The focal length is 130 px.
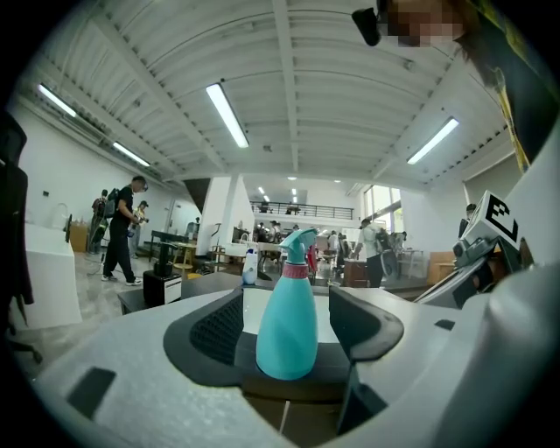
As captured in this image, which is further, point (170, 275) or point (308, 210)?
point (308, 210)

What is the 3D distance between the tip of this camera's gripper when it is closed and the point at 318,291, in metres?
0.465

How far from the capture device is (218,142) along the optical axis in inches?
94.22

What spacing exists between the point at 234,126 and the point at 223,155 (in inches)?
54.98

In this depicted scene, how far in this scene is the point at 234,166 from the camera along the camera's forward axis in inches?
126.86

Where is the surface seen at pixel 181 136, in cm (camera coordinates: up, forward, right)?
(184.9, 207.7, -213.1)

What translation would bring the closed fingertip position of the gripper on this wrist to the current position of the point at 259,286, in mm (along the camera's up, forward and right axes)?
(-199, 386, -102)

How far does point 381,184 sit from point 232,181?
375.1cm

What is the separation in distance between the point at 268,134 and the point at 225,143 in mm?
1003

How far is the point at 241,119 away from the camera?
72.39 inches

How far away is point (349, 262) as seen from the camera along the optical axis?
2.411m

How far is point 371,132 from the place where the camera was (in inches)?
68.05

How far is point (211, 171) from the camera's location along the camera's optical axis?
3.261 meters

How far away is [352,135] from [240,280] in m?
2.638

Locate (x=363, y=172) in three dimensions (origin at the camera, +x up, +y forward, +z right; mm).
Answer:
(1241, 2817, 1959)

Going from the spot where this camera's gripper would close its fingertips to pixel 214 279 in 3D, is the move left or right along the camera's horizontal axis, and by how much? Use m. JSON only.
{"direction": "left", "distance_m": 0.289}

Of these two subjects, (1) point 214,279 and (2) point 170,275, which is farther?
(1) point 214,279

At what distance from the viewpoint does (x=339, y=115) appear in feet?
5.152

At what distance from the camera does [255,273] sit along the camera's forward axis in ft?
1.679

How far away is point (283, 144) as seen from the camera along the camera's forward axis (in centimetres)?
242.6

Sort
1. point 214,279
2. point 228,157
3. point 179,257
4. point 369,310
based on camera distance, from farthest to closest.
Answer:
point 228,157 > point 179,257 > point 214,279 > point 369,310

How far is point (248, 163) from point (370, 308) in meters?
3.601

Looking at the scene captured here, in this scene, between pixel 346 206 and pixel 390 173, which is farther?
pixel 346 206

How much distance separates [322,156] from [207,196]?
312.3 cm

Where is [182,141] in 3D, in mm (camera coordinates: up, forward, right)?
(1830, 2235, -2225)

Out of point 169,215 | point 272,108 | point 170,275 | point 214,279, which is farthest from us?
point 169,215

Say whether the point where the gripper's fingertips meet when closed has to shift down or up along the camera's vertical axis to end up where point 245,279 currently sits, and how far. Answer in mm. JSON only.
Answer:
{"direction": "down", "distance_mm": 166}
